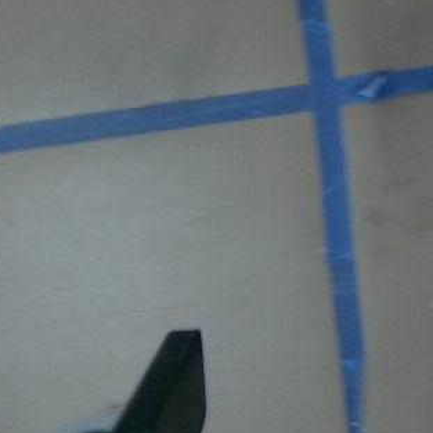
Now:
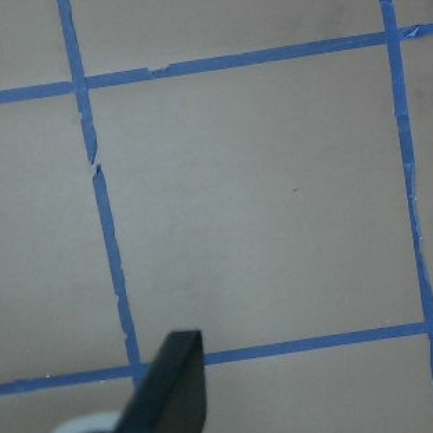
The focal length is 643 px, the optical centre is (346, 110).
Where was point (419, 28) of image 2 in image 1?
[386, 79]
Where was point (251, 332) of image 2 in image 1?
out of view
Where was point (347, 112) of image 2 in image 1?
[229, 250]
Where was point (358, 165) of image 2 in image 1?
[251, 356]
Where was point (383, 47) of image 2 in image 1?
[308, 117]
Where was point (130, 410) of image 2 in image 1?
on the gripper
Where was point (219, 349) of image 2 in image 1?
out of view
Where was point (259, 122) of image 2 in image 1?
[45, 262]
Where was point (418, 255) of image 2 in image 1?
out of view
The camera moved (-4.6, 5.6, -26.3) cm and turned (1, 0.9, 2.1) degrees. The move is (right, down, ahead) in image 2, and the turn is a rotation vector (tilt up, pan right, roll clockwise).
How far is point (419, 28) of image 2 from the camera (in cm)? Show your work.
In image 1: (386, 79)
Lens distortion: small
Corrected for the turn = (386, 79) rotated by (-1, -0.9, -2.1) degrees = (375, 89)
Shift in y = 89 - 28 = 61 px
Pixels from centre = 89 - 110 = -21 px
Depth = (focal length * move down - pixels from centre * move ahead) / shift = (643 * 5.6 - (-21) * (-26.3)) / 61 = (3600.8 - 552.3) / 61 = 3048.5 / 61 = 50.0 cm
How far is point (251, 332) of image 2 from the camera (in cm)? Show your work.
In image 1: out of view, so can't triangulate
Depth: about 52.0 cm
